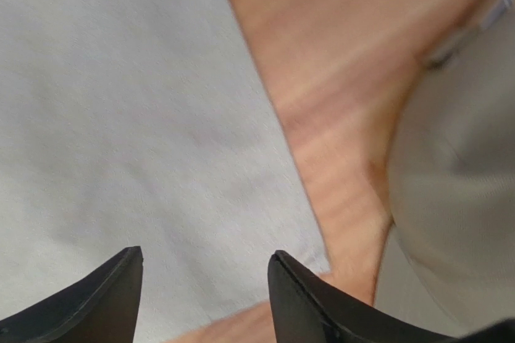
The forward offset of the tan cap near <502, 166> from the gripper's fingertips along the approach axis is 50 mm.
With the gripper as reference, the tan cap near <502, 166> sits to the right.
